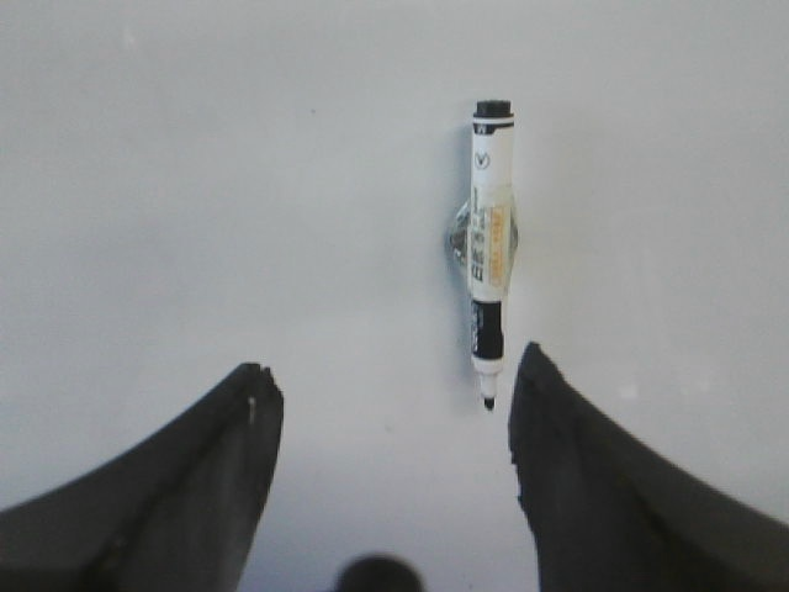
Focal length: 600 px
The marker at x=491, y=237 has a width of 1.8 cm.
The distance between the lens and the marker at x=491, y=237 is 23.9 cm.
